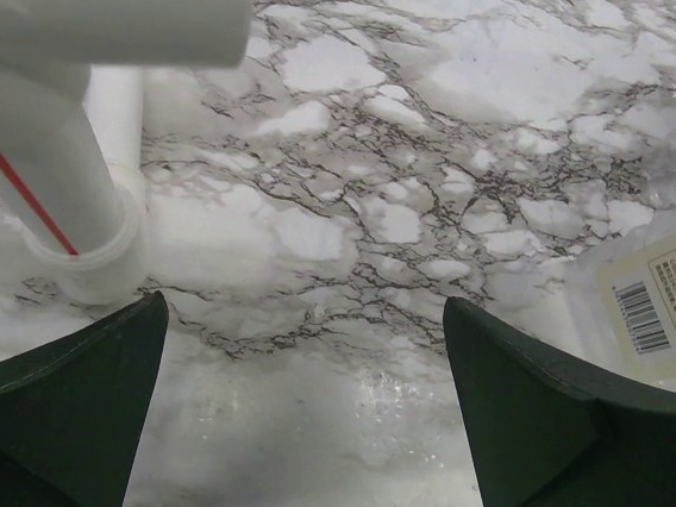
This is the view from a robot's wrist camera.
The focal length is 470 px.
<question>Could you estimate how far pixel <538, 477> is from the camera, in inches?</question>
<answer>~3.4 in</answer>
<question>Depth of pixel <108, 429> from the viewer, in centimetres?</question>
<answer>~10.8 cm</answer>
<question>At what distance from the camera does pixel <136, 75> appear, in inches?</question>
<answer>~7.9 in</answer>
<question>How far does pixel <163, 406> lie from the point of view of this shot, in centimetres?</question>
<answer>~17.1 cm</answer>
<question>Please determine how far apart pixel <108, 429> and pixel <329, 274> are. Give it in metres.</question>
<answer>~0.116 m</answer>
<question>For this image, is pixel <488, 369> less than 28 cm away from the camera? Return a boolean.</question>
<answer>true</answer>
